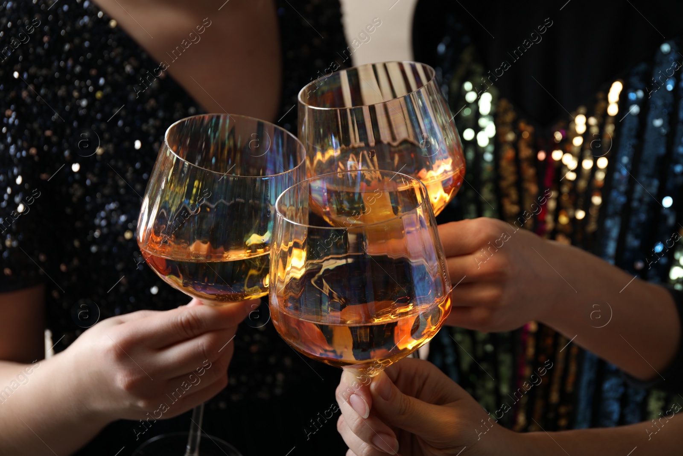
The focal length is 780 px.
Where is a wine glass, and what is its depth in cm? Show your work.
Location: (357, 268)
Endpoints: (349, 172), (365, 377)
Apparent size = √((365 − 349)² + (377 − 172)²) = 206 px
Actual size ≈ 10.8 cm
Distance = focal length × actual size / apparent size = 780 × 10.8 / 206 = 40.9 cm
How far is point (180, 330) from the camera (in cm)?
50.3
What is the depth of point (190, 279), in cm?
47.2
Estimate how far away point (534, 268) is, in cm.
58.2
